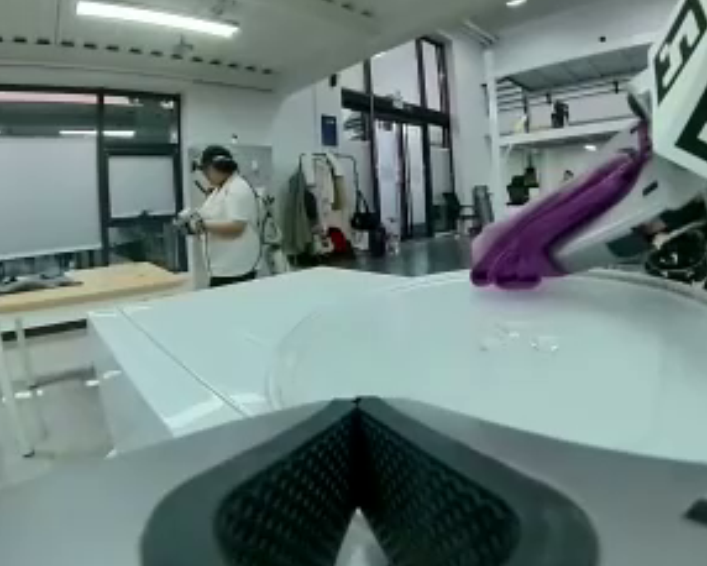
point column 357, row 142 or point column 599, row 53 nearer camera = point column 599, row 53
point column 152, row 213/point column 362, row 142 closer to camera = point column 152, row 213
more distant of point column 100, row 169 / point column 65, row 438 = point column 100, row 169
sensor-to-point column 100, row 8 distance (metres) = 1.75
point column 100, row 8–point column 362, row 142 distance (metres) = 4.08
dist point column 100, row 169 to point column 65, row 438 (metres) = 3.04
